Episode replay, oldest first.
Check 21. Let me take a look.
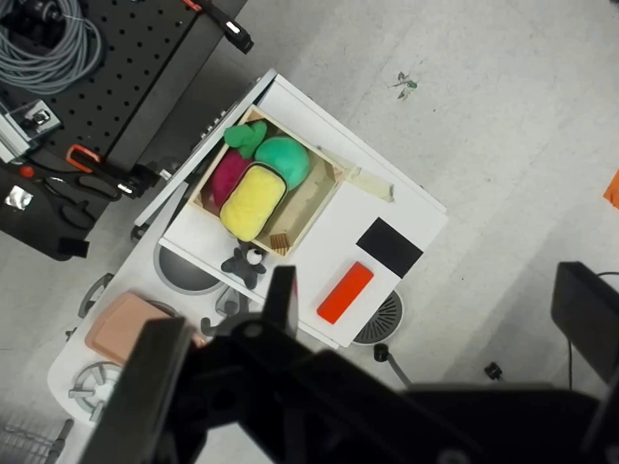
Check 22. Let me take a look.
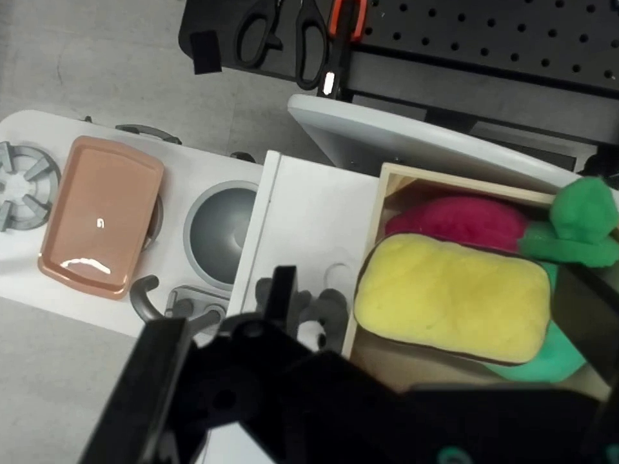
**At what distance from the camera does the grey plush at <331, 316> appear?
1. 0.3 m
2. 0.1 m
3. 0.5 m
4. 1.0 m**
1.

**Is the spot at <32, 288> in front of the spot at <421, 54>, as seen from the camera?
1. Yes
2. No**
2.

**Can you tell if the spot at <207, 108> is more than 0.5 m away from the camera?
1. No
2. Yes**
2.

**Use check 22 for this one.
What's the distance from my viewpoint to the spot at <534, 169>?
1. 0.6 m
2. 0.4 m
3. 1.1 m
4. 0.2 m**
4.

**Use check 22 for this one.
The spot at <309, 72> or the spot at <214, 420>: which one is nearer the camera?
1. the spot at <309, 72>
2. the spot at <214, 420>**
2.

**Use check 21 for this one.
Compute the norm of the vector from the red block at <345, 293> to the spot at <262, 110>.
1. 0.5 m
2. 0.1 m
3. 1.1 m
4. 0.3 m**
4.

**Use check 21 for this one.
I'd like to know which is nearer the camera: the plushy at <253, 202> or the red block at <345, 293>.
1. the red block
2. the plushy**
2.

